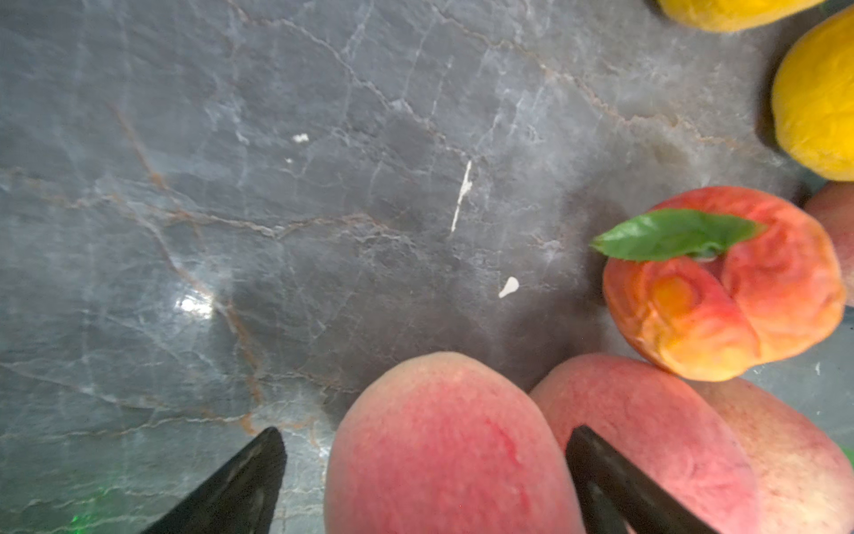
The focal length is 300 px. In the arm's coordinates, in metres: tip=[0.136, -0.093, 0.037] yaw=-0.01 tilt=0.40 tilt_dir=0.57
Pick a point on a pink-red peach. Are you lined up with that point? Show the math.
Pink-red peach: pixel (446, 457)
Spot straight below the gripper: (397, 378)
Offset right in the image: about -0.002 m
Offset up in the image: about 0.014 m (measured in the arm's xy plane; from this camera angle, the point appears below the landing spot)
Image right, in the arm's axes = (cos(yaw), sin(yaw)) = (cos(-0.01), sin(-0.01)) = (1.000, -0.010)
Image up, in the arm's axes = (-sin(yaw), cos(yaw)) = (0.010, 1.000)
Move = offset right * image right + offset up * image up = -0.002 * (1.000, -0.010) + 0.014 * (0.010, 1.000) = (-0.002, 0.014) m
New position = tip + move = (0.136, -0.093) + (-0.002, 0.014) = (0.134, -0.079) m
Distance to move = sqrt((-0.002)^2 + 0.014^2) = 0.014 m
Lined up (within 0.02 m)? 0.014 < 0.02, so yes
